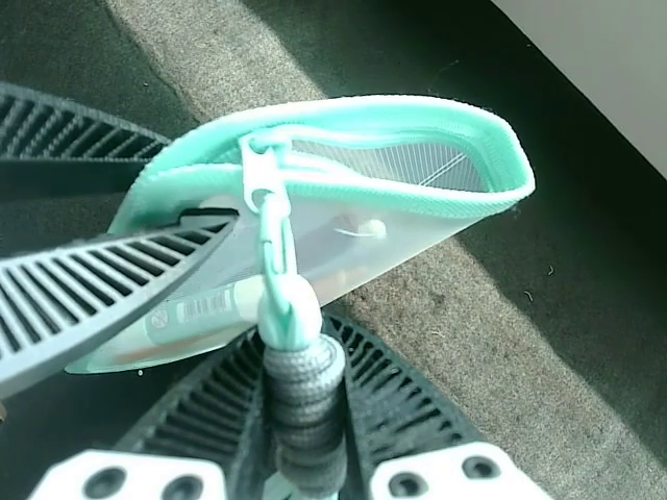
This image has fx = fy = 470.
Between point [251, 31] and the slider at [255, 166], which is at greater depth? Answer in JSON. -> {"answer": "point [251, 31]"}
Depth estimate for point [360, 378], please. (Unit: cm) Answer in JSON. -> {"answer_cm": 10.2}
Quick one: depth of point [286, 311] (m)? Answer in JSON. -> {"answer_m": 0.104}
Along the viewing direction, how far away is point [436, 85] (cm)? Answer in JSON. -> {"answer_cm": 43.5}
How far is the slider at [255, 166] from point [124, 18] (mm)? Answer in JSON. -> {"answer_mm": 364}
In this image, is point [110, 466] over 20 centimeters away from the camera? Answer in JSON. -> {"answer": false}
